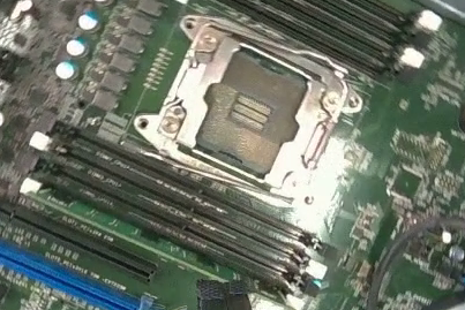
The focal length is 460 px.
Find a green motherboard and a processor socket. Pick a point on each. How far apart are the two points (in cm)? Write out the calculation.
Green motherboard: pixel (404, 161), depth ≈ 24.3 cm
Processor socket: pixel (253, 106), depth ≈ 23.4 cm
Gap across the image ≈ 8.7 cm
Depth gap = 24.3 − 23.4 = 0.9 cm
Distance = √(gap across the image² + depth gap²) = √(8.7² + 0.9²) = 8.7 cm
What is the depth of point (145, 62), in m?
0.232
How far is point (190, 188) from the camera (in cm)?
23.2
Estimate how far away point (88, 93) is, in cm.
23.0
